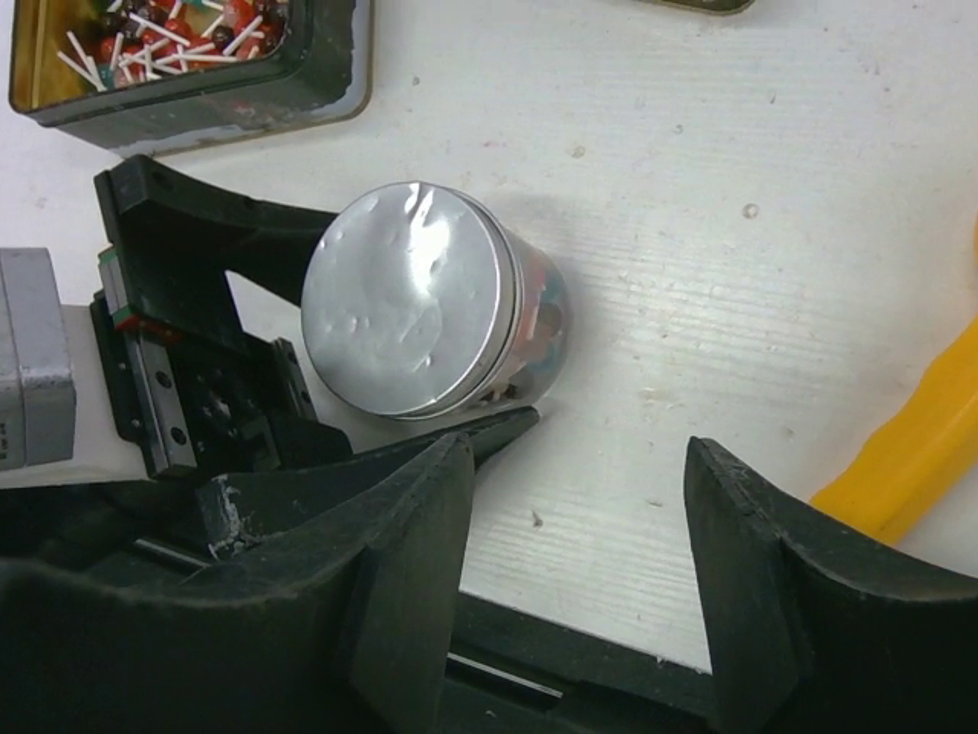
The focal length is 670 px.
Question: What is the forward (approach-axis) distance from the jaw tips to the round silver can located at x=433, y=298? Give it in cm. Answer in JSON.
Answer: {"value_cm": 8}

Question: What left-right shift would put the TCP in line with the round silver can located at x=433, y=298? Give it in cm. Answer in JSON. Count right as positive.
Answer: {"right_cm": -5}

